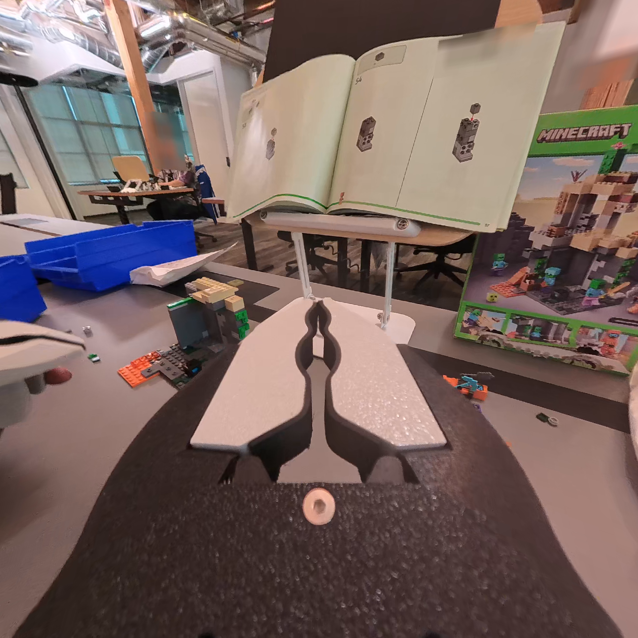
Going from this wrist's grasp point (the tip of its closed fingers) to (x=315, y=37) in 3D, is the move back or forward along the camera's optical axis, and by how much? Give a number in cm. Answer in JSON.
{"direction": "forward", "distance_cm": 19.3}

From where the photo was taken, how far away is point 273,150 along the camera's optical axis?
0.331 metres

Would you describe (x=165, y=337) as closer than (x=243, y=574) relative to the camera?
No

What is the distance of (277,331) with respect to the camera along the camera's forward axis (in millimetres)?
102

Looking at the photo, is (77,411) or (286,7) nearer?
(77,411)

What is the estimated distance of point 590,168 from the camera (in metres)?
0.269

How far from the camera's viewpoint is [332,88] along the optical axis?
309 mm

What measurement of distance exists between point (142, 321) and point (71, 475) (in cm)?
28.5

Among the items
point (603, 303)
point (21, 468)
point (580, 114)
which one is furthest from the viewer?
point (603, 303)

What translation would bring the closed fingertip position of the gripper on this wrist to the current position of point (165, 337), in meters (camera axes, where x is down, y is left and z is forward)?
(0.037, 0.239, 0.275)

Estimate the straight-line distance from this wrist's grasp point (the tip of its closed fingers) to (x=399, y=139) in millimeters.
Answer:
234

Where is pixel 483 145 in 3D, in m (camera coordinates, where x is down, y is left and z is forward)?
(-0.164, -0.155, 0.252)

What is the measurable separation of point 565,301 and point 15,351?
503 millimetres

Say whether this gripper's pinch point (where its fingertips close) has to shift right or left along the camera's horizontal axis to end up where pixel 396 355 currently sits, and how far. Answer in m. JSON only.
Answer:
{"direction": "right", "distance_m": 0.026}

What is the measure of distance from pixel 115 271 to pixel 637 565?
79.4 cm

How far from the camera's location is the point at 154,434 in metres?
0.066

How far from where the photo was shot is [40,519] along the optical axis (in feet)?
0.650

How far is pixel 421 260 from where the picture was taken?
304.1 centimetres

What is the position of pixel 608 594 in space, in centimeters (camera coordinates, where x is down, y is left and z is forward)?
(16.1, -16.9, 15.7)

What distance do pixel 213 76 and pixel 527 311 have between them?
19.797 ft

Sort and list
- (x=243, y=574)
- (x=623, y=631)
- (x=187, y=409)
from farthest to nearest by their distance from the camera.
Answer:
(x=623, y=631) > (x=187, y=409) > (x=243, y=574)

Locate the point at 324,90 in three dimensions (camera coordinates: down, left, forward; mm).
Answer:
(-264, -6, 309)

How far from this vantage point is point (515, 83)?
243 millimetres

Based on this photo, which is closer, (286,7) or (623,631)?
(623,631)

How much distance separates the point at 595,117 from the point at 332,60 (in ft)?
0.900

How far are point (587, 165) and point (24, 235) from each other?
1.398m

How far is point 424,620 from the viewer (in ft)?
0.124
